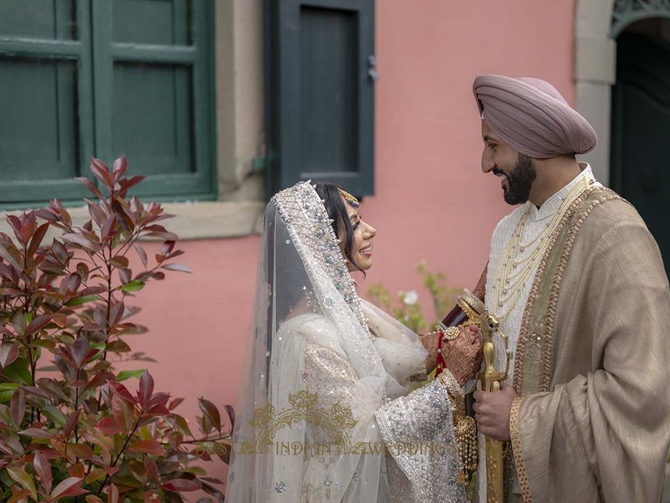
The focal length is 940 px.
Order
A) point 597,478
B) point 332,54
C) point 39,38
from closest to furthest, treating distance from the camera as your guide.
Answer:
1. point 597,478
2. point 39,38
3. point 332,54

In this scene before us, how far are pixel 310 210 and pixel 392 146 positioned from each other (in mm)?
2060

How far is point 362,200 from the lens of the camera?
15.0 ft

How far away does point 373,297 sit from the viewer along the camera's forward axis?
4655 millimetres

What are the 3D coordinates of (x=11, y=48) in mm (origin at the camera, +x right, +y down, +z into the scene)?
(-1245, -778, 3645)

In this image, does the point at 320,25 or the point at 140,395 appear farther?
the point at 320,25

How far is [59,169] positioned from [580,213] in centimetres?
214

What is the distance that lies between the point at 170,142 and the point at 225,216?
0.42 metres

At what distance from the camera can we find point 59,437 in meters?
2.71

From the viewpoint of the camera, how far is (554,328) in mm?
2726

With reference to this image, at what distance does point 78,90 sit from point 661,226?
4.51m

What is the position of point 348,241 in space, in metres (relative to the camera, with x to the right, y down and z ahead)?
(0.04, -0.03, 2.85)

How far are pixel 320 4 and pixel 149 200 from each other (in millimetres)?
1184

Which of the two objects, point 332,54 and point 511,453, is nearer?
point 511,453

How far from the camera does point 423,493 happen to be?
8.94 ft

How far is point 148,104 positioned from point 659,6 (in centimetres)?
347

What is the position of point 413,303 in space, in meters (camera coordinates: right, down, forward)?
(0.37, 0.25, 4.46)

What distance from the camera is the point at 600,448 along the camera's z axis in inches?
102

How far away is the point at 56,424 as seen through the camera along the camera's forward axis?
9.91ft

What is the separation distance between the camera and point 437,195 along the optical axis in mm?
4968

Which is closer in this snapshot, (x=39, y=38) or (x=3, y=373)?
(x=3, y=373)

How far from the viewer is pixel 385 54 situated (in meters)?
4.68

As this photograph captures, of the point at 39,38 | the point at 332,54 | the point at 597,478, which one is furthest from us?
the point at 332,54
